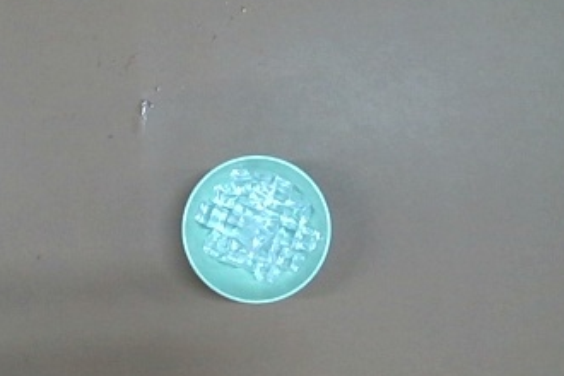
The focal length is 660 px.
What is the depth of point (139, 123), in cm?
65.2
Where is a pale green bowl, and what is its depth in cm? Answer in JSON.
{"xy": [231, 281], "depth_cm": 62.7}
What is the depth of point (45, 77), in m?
0.65
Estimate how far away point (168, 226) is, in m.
0.66
